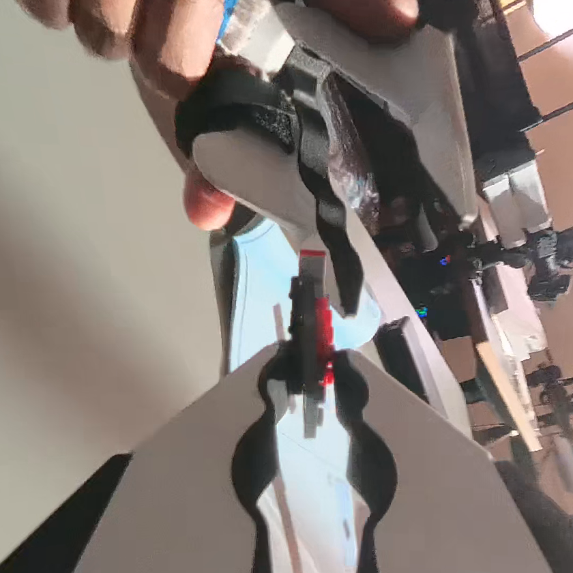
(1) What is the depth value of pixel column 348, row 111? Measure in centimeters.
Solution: 125.5 centimeters
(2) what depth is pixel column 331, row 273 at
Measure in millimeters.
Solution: 202 millimeters
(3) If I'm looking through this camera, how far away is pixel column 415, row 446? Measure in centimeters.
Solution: 9.4 centimeters
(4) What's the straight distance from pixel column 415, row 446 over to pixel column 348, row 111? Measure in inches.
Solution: 48.2 inches
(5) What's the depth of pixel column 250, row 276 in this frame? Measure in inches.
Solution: 12.0 inches
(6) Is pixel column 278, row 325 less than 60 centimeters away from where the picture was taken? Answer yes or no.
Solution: yes
